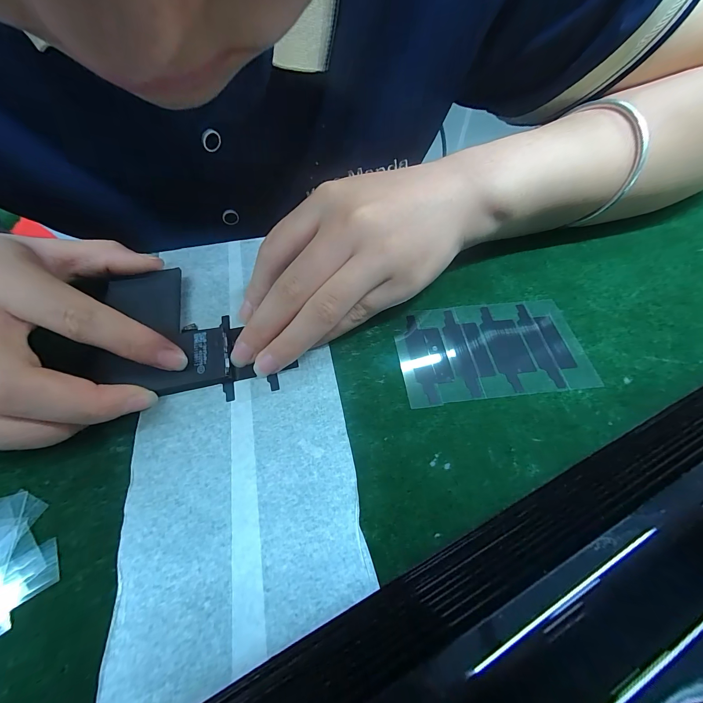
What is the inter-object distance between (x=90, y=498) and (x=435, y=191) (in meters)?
0.202

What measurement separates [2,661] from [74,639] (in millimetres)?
21

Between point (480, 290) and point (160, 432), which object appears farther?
point (480, 290)

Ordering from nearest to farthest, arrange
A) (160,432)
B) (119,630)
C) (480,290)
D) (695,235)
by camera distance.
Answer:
(119,630) → (160,432) → (480,290) → (695,235)

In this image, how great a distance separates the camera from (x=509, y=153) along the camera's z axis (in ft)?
0.513

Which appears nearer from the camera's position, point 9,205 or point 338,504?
point 338,504

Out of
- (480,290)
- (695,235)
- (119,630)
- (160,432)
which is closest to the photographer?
(119,630)

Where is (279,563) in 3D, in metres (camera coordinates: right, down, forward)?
(-0.026, 0.077, 0.110)

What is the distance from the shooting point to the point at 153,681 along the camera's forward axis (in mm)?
94

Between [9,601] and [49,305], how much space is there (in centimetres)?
10.6

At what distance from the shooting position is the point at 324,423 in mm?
137

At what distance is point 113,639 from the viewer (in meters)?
0.099

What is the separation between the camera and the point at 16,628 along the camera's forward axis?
10.0 cm

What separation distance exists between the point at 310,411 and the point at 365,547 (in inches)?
2.29

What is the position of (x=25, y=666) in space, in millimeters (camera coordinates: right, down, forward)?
(-103, 100, 96)

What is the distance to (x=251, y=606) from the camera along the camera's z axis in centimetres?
10.3

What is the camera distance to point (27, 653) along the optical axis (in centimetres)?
9.7

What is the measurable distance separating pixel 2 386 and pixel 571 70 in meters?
0.307

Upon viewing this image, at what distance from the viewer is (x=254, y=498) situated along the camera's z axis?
0.121m

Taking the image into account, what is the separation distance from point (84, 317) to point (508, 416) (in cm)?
18.7

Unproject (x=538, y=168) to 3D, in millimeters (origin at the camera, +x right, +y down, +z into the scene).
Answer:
(97, -95, 157)

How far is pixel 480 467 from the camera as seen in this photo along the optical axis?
4.96 inches
